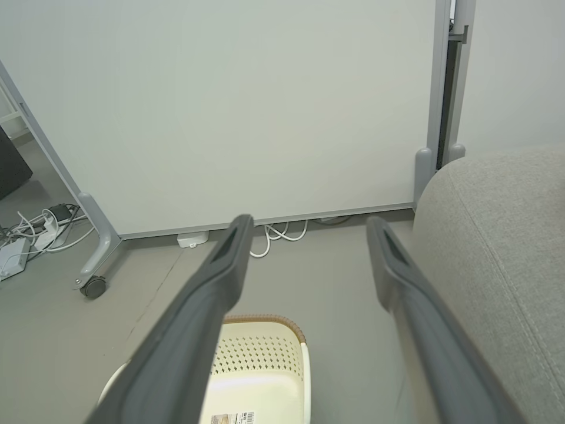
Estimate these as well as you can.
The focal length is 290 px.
I need to know if pixel <554, 399> is closer than 400 mm to the camera. (yes/no)
Yes.
How far off is pixel <5, 159> from pixel <559, 129>?
2556 mm.
Could you estimate how far pixel <5, 159> is from the camera?
1762 mm.
Judge whether pixel <264, 202> lies more than 1600 mm away from the camera. (yes/no)
No.
